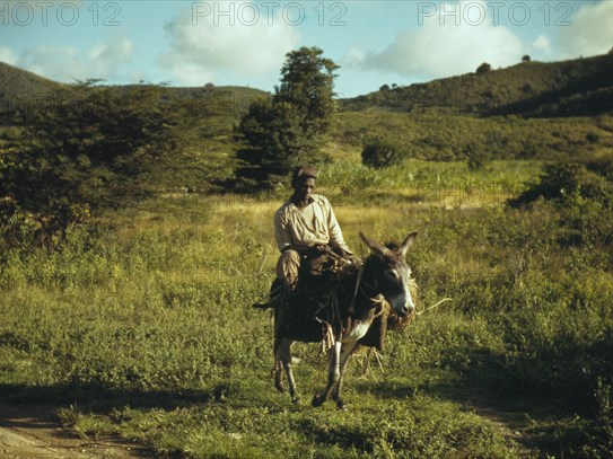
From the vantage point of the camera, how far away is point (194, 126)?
1689cm

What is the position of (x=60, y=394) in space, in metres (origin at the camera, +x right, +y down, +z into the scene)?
(-3.13, 2.10, 7.76)

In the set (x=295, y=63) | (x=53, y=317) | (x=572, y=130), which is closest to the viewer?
(x=53, y=317)

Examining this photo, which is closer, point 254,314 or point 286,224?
point 286,224

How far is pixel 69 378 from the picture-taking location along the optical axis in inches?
322

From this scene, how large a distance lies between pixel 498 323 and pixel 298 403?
15.4 feet

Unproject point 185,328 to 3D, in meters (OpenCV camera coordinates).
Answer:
(-1.96, 1.61, 9.93)

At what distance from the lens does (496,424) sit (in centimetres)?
680

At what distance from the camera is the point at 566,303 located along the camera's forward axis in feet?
35.5

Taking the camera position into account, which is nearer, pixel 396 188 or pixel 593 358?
pixel 593 358

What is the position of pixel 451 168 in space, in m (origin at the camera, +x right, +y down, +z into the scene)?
(8.82, -3.72, 37.40)

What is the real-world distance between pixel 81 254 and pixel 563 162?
17.2m

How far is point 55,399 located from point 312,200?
4.12m

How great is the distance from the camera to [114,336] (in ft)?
31.7

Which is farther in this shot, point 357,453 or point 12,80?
point 12,80

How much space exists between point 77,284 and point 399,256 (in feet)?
29.9

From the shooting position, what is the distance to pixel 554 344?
8.84 meters

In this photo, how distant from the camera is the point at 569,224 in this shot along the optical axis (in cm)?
1622

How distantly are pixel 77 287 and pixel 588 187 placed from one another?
50.5 feet

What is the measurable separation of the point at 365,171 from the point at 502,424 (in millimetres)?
26264

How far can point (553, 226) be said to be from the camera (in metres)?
15.9

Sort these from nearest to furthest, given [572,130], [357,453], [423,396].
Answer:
[357,453] < [423,396] < [572,130]

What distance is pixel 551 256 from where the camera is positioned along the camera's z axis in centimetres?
1372
